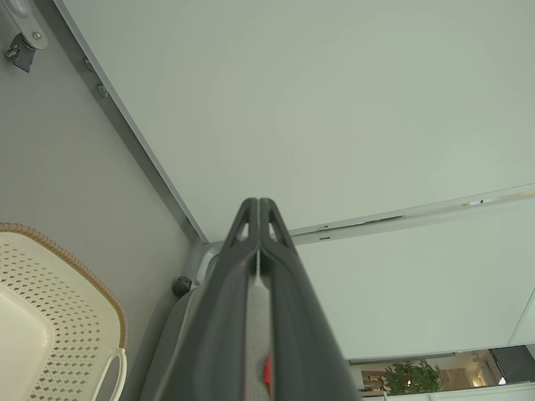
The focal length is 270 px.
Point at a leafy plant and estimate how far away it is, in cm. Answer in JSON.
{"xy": [405, 378], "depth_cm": 417.1}
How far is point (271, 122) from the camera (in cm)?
69.2
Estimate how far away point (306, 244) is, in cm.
95.7
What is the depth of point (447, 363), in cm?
407.3
